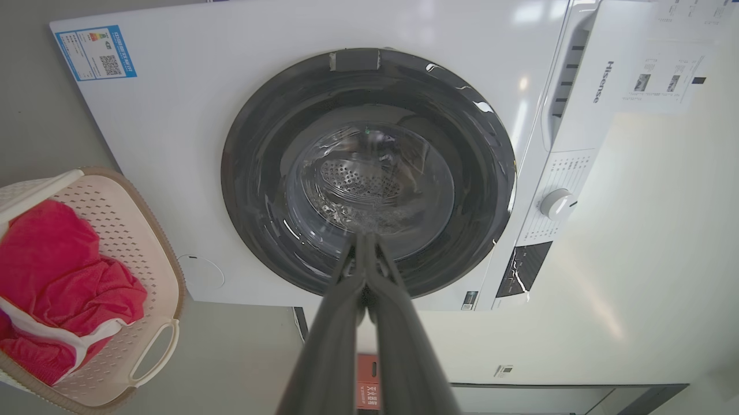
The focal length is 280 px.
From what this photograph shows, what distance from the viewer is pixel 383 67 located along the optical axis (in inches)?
13.58

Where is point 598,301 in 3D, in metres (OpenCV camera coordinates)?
(0.934, 0.411, 1.106)

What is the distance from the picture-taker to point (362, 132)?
1.442ft

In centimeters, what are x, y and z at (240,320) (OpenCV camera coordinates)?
(-41.4, 39.3, 91.0)

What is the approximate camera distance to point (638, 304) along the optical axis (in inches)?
43.42

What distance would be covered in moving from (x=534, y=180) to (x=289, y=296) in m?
0.543

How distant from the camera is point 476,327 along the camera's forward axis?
1289mm

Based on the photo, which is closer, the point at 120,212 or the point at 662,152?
the point at 120,212

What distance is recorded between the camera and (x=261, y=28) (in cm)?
36.1

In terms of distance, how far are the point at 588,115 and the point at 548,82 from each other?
8.3cm

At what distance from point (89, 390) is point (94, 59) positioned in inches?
18.23

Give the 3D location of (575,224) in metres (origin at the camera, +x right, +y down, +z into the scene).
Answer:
(0.700, 0.084, 0.934)

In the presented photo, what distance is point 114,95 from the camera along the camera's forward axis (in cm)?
41.8

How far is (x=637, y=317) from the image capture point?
114.6 cm

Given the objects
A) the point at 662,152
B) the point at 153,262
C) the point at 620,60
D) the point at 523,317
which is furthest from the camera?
the point at 523,317

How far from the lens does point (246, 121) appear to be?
1.328 ft

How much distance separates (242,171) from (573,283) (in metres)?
1.234

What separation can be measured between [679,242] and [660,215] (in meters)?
0.178

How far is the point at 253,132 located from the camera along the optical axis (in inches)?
16.32

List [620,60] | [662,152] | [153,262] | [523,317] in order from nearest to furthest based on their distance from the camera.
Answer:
[620,60]
[153,262]
[662,152]
[523,317]

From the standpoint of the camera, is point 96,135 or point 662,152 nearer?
point 96,135

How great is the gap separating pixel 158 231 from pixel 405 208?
409 millimetres

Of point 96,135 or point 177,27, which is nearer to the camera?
point 177,27
